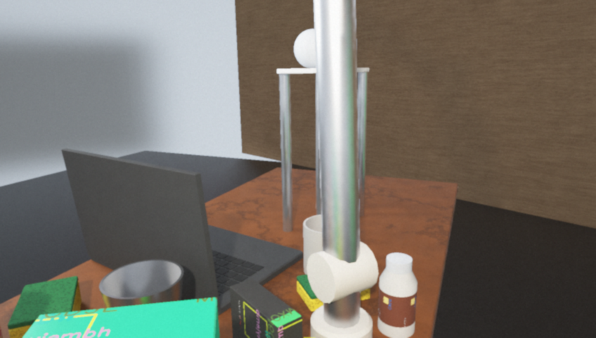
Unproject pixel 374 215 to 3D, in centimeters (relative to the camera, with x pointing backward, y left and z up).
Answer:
(-88.6, -16.7, -10.2)

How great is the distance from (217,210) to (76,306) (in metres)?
0.43

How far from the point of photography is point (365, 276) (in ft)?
1.42

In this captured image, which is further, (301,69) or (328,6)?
(301,69)

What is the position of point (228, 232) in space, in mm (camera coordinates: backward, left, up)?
(-773, 132, -122)

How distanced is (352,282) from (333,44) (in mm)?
242

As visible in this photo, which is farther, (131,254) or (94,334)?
(131,254)

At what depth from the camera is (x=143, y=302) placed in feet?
1.38

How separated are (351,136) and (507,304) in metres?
2.13

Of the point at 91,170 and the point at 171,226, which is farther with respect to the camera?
the point at 91,170

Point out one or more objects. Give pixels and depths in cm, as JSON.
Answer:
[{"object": "sponge", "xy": [43, 303], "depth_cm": 49.4}, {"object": "bottle", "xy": [397, 297], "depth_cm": 46.8}, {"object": "laptop", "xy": [165, 226], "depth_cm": 53.1}]

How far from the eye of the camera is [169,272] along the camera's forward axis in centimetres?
49.7

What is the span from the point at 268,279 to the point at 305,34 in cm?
41.0

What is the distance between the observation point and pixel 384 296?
1.571 ft

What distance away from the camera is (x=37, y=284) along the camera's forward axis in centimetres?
53.8

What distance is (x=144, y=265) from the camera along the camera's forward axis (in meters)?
0.50

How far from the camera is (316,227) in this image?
2.191 feet

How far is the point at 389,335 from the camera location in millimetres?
484
